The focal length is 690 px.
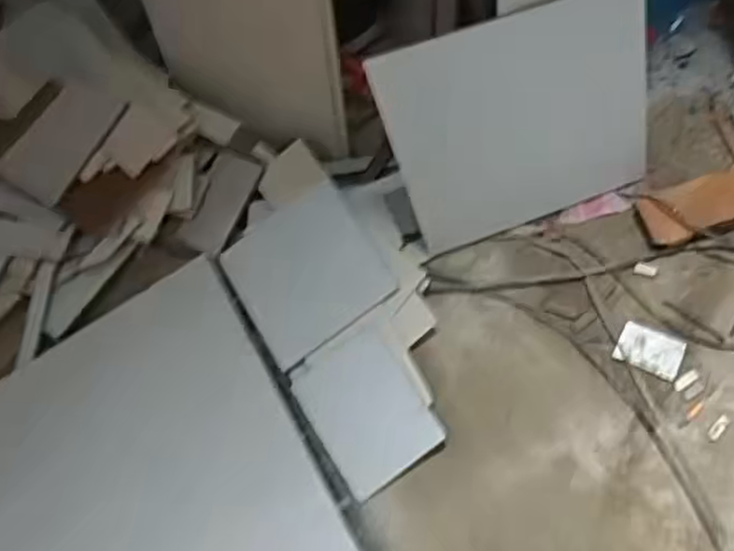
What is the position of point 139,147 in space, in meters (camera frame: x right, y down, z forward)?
(-0.322, -0.198, 1.112)

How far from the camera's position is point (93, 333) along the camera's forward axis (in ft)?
3.96

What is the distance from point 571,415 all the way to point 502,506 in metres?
0.16

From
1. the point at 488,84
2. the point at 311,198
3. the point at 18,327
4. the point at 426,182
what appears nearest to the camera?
the point at 488,84

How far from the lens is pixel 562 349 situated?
105.2 cm

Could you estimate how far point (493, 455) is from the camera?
3.366ft

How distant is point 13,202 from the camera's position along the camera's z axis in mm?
1215

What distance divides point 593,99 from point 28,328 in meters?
0.92

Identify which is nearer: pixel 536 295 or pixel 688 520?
pixel 688 520

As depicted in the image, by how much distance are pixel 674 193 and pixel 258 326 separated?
68.4 cm

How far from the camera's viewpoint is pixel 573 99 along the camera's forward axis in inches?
37.56

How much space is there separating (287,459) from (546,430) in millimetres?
372

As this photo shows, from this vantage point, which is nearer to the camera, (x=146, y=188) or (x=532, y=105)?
(x=532, y=105)

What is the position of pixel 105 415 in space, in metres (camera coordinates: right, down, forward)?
(-0.363, 0.192, 1.187)

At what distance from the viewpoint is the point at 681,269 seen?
103.3 cm

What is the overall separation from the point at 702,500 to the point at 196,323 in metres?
0.79

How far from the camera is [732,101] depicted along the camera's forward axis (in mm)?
1048

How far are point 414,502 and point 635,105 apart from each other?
0.66 m

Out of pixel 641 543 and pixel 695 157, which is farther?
pixel 695 157

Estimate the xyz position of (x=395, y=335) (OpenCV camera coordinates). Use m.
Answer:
(0.052, 0.086, 1.098)

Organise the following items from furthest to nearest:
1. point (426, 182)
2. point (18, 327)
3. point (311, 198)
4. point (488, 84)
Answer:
point (18, 327), point (311, 198), point (426, 182), point (488, 84)

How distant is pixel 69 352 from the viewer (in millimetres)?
1207

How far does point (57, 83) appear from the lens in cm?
115.6
